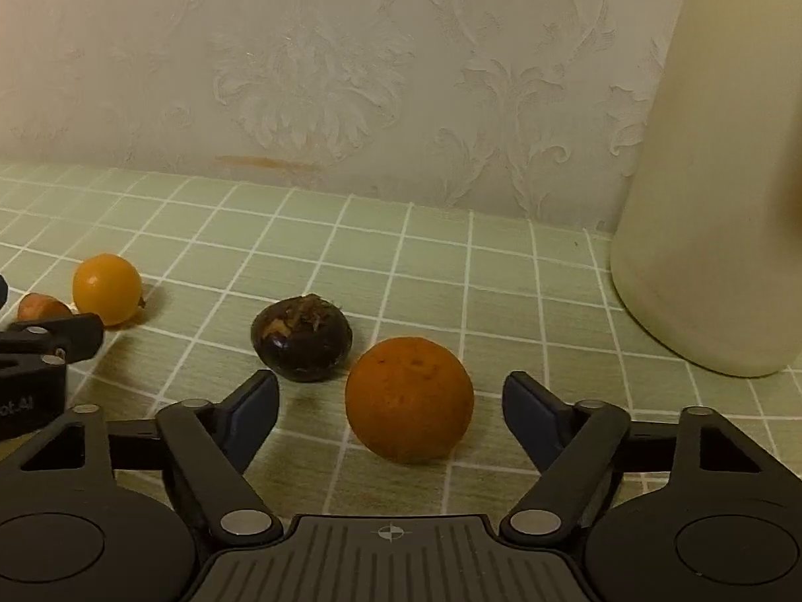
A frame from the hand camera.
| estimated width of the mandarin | 4.2cm |
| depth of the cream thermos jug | 13.9cm |
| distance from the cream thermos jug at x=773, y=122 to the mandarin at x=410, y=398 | 16.7cm |
